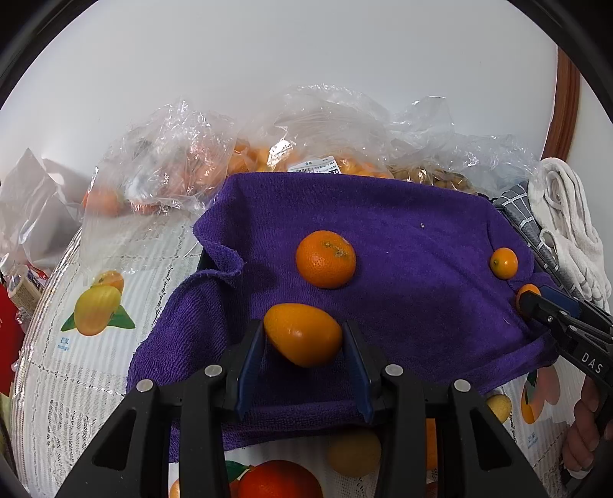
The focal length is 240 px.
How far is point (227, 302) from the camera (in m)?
0.133
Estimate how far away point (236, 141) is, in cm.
23.9
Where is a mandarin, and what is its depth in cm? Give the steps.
Location: (326, 259)
Endpoints: (298, 245), (353, 275)
Size in pixels = √((353 - 298)² + (275 - 245)²) = 63 px
Real size ≈ 4.2 cm
Distance = focal length × real size / size in pixels = 240 × 4.2 / 63 = 16.0 cm
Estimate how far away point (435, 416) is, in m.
0.061
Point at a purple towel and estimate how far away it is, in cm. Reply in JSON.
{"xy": [402, 215], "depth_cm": 23.7}
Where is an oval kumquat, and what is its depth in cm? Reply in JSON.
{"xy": [303, 333], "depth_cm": 10.6}
